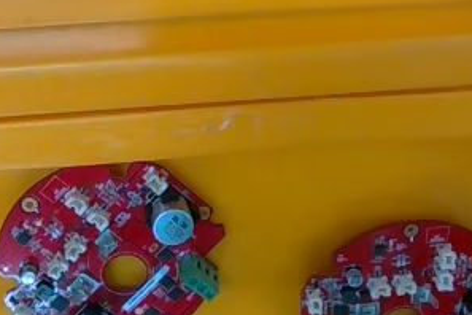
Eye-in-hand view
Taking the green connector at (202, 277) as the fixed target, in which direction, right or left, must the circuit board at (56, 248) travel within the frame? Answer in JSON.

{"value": "right"}

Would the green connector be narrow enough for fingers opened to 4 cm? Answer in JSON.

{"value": true}

